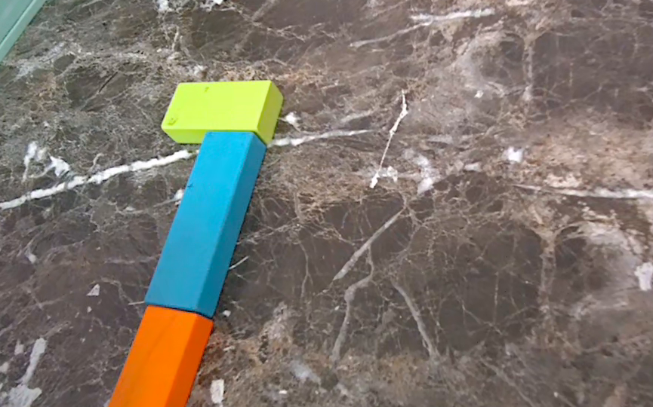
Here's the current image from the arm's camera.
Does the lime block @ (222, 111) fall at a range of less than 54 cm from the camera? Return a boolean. true
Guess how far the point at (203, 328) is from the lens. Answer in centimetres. 24.7 cm
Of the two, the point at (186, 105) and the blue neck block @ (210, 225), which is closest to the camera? the blue neck block @ (210, 225)
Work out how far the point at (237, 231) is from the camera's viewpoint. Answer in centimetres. 26.8 cm
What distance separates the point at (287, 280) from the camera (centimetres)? 24.8 cm
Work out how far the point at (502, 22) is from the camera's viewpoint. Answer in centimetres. 26.4 cm
